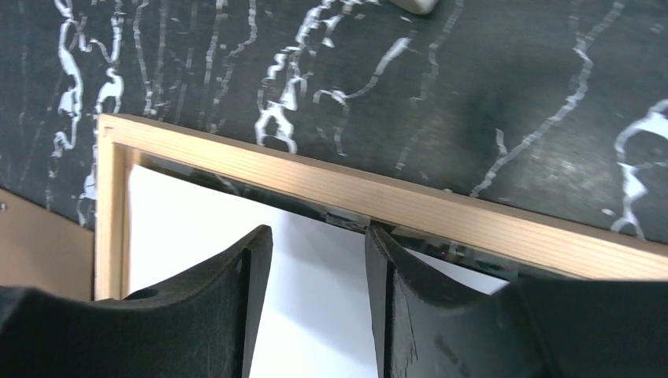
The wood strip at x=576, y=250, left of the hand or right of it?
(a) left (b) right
(b) right
